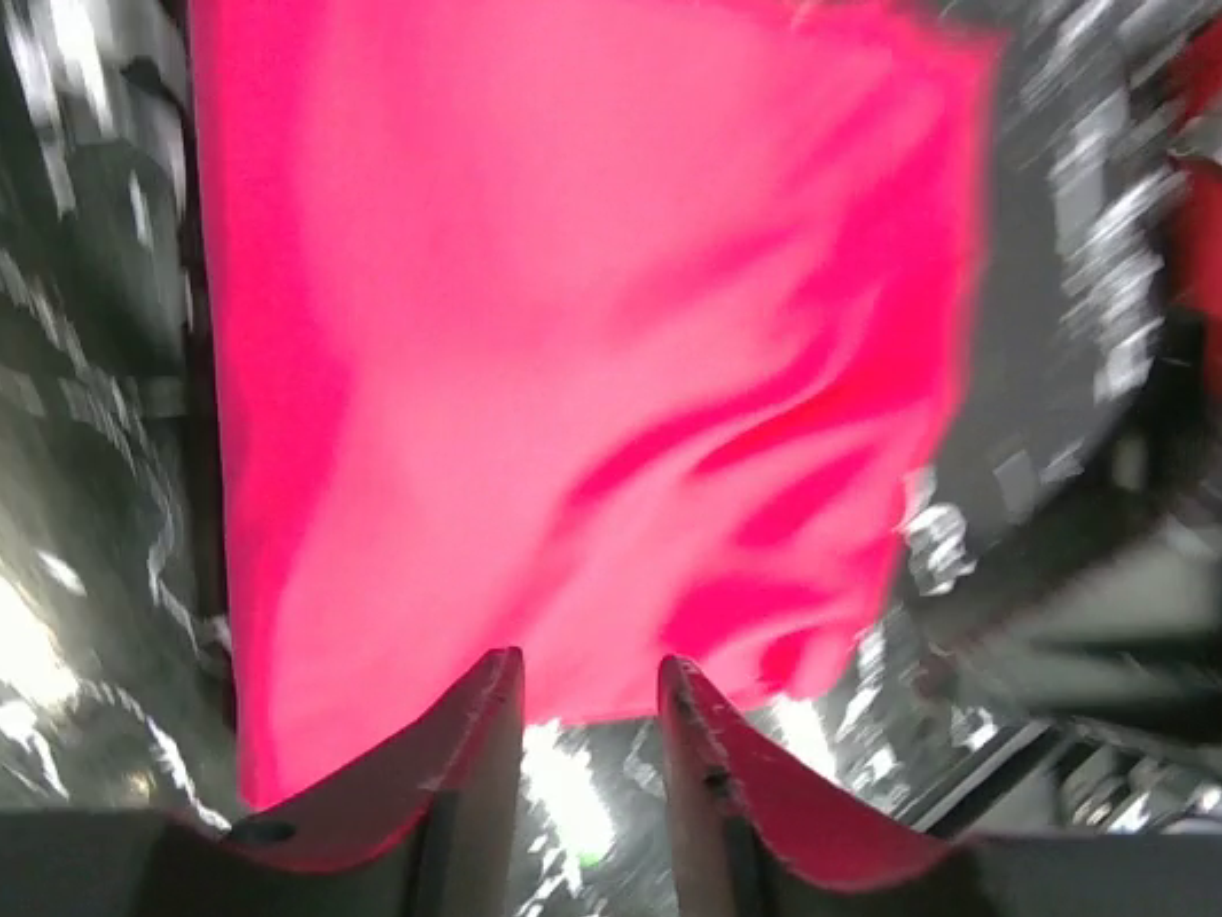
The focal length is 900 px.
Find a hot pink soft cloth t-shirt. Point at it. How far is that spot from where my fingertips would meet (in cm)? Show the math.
Where the fingertips would meet: pixel (590, 674), depth ≈ 14.9 cm
Hot pink soft cloth t-shirt: pixel (590, 285), depth ≈ 21.5 cm
Ahead = object depth − fingertip depth = 21.5 − 14.9 = 6.6 cm
Right of the fingertips ≈ -0.1 cm
Down from the fingertips ≈ -8.5 cm
Distance = √(ahead² + right² + down²) = √(6.6² + (-0.1)² + (-8.5)²) = 10.8 cm
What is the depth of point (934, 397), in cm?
24.8
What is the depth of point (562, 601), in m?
0.25
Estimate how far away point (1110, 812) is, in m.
0.50
